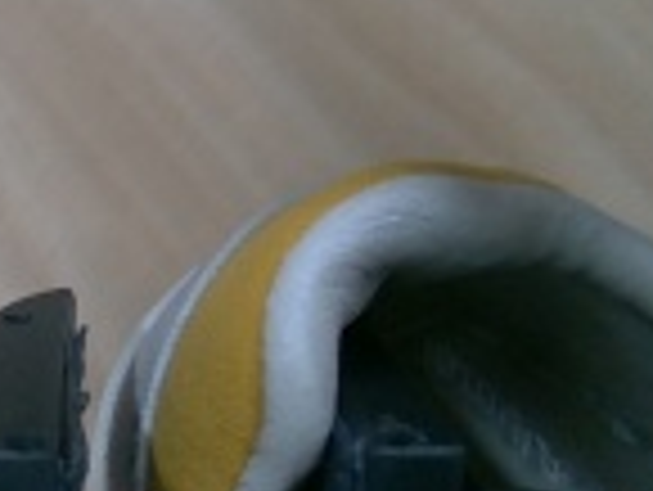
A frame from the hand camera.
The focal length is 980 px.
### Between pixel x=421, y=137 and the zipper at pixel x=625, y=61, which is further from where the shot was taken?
Not in this picture

### What's the range from the camera to pixel x=96, y=182, in millimetres? Digits only.
150

### How long would a straight line from the shoe at pixel x=493, y=439 to pixel x=195, y=38 be, in millimetres? Digits only.
79

